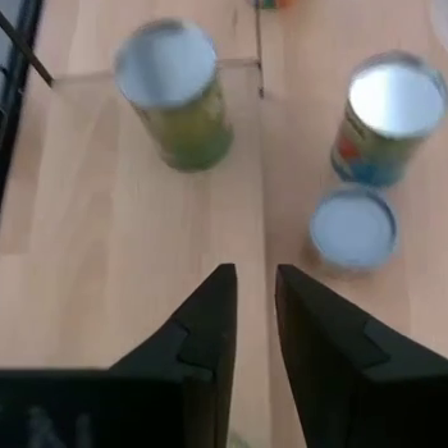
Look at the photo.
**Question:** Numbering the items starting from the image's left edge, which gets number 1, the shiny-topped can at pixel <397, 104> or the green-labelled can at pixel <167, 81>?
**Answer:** the green-labelled can

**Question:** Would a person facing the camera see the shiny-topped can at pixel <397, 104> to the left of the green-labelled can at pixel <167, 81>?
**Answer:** yes

